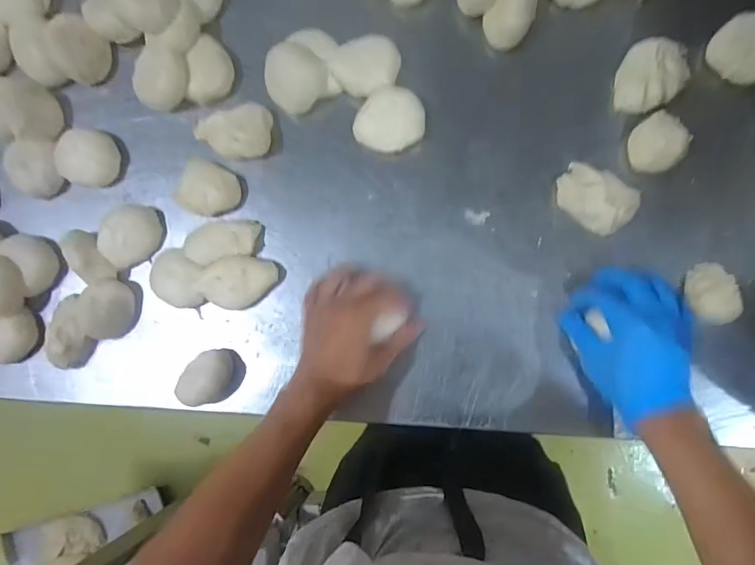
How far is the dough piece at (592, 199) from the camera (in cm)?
43.1
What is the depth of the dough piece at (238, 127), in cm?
46.0
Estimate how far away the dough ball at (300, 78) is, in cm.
44.9
